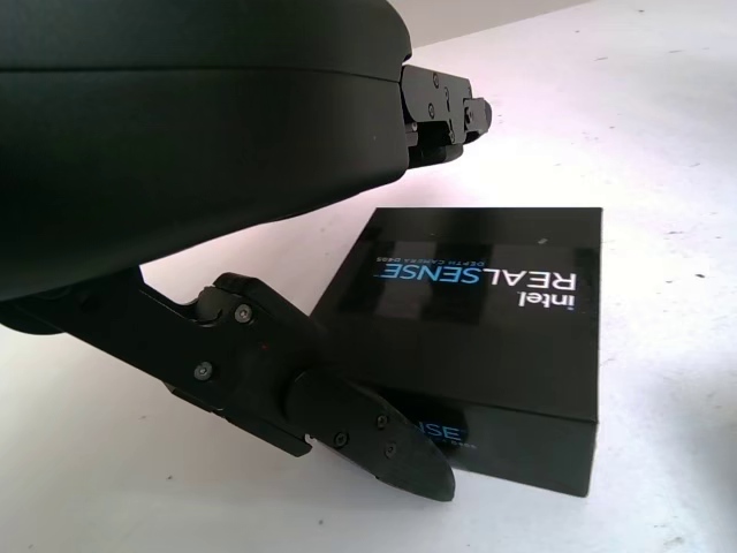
Can you estimate how far the point at (364,478) is from the point at (616,406), in metres?
=> 0.080
Can you estimate how far the point at (700,530) is from the point at (713,372), in metres?
=> 0.047
What's the difference between how far the point at (616,406) is and how far the point at (700,530) is from the camera, in metres?
=> 0.026
